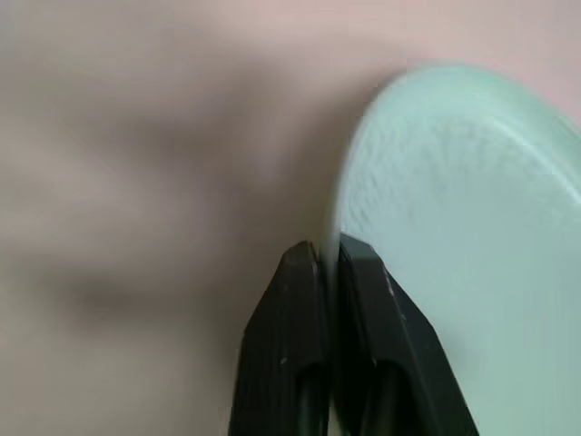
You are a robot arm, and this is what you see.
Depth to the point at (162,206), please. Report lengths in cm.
11.0 cm

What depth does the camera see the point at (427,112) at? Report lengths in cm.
14.1 cm

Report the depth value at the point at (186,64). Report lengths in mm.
124 mm

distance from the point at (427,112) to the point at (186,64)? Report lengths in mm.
93 mm

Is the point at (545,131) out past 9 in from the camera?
no

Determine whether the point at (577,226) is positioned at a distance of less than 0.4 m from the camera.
yes

